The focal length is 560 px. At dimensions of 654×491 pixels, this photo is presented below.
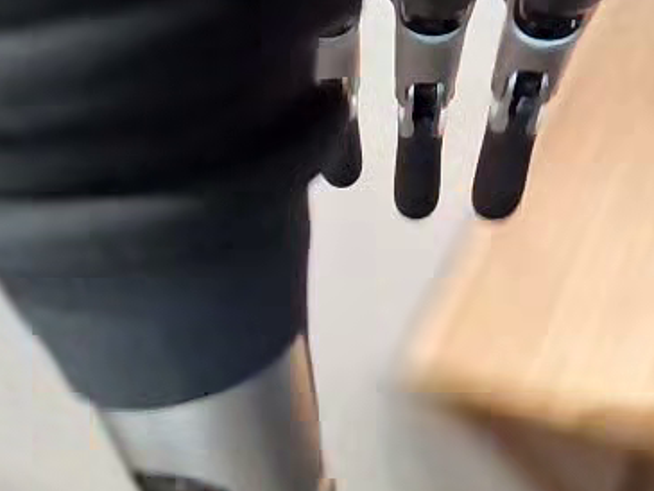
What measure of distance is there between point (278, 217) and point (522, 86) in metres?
0.085

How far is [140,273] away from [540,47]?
0.093 m

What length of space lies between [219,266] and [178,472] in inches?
1.41

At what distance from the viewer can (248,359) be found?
0.251 feet

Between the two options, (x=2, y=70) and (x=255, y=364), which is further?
(x=255, y=364)

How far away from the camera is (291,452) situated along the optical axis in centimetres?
8.7

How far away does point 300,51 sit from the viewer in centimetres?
6.4

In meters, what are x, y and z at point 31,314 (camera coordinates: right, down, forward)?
(-0.036, 0.008, 0.070)

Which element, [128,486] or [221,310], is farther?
[128,486]

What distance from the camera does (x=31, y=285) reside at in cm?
6.6

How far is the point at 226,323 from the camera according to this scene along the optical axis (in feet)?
0.238

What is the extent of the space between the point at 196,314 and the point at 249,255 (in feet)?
0.033

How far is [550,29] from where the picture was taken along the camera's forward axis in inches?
4.27

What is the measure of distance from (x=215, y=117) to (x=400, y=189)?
0.387 feet

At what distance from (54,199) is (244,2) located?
0.092 ft

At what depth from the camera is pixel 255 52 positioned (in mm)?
58

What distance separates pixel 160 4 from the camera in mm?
51

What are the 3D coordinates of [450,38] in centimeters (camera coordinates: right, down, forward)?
(2.8, -4.7, 13.0)

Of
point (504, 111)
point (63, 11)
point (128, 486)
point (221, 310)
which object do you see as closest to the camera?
point (63, 11)

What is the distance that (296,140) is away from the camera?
0.067 meters

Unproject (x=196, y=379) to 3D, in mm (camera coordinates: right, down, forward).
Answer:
(-17, 18, 75)

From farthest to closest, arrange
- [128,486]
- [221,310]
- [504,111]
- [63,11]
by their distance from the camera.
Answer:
[128,486], [504,111], [221,310], [63,11]

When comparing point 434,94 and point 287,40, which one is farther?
point 434,94
